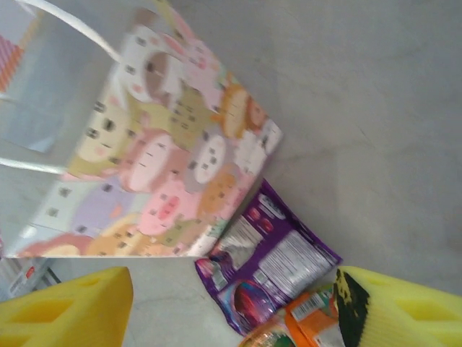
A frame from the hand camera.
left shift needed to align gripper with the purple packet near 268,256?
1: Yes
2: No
2
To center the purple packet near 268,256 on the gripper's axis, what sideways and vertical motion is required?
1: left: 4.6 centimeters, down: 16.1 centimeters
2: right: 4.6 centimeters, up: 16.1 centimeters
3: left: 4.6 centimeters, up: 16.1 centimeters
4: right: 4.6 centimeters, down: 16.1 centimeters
4
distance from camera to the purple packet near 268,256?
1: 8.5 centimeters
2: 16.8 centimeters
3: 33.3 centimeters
3
